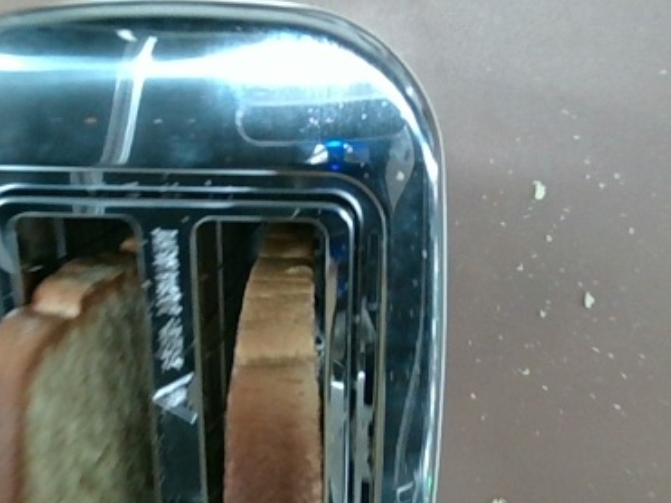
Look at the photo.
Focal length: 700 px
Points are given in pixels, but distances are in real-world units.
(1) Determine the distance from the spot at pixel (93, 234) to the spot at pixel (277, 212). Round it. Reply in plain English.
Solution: In the real scene, the spot at pixel (93, 234) and the spot at pixel (277, 212) are separated by 3 inches, point to point.
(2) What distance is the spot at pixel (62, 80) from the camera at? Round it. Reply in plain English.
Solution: The spot at pixel (62, 80) is at a depth of 7 inches.
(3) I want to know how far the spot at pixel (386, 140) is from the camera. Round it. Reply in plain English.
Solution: Judging by eye, the spot at pixel (386, 140) is 7 inches from the camera.
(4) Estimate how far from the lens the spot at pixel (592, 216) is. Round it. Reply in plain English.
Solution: From where the picture was taken, the spot at pixel (592, 216) is about 14 inches away.
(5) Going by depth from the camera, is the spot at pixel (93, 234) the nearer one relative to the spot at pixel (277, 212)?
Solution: No.
